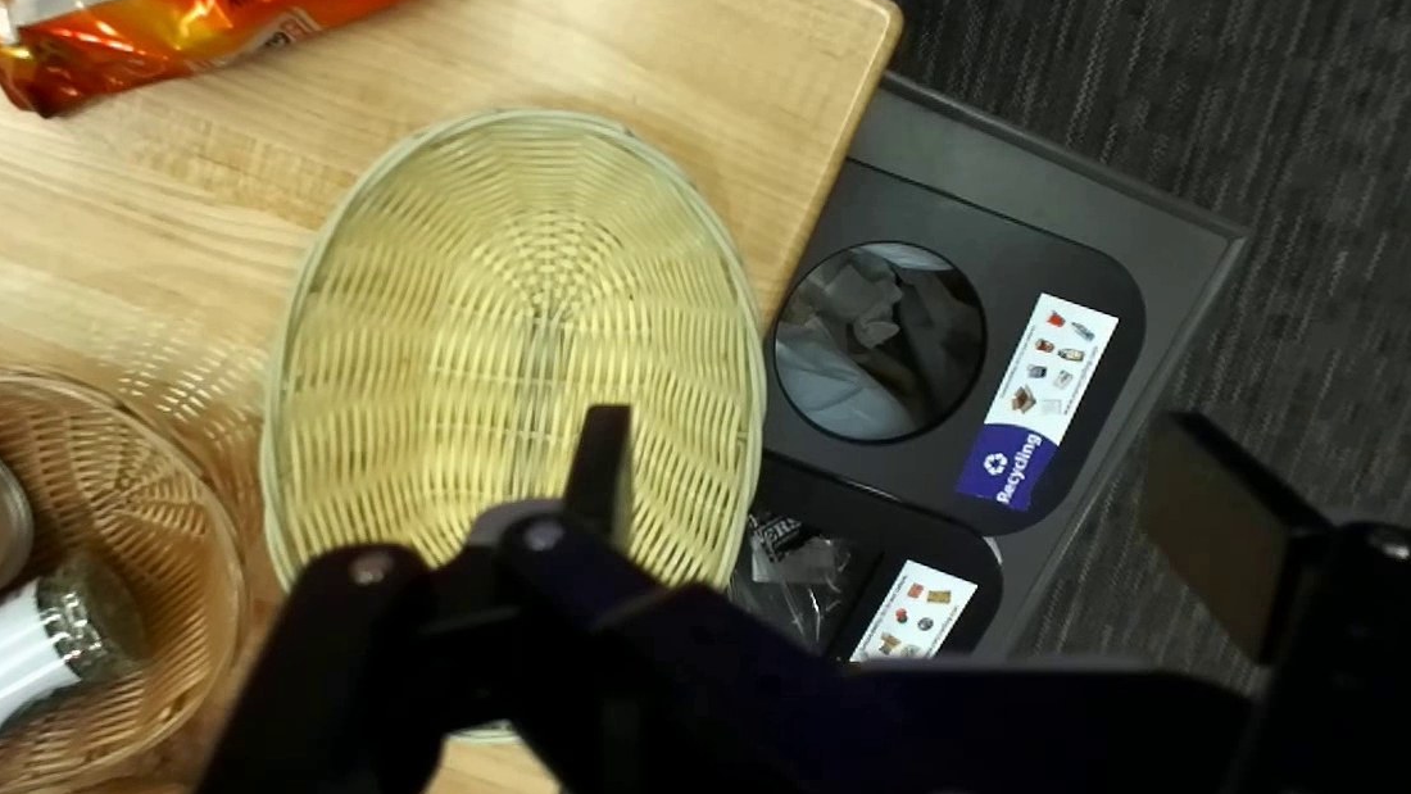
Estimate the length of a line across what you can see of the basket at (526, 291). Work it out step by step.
Actual size ≈ 15.9 cm
Edge pixels: (278, 348), (761, 348)
Apparent size = 761 − 278 = 483 px
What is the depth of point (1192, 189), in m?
1.332
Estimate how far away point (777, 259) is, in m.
0.358
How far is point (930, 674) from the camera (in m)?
0.095
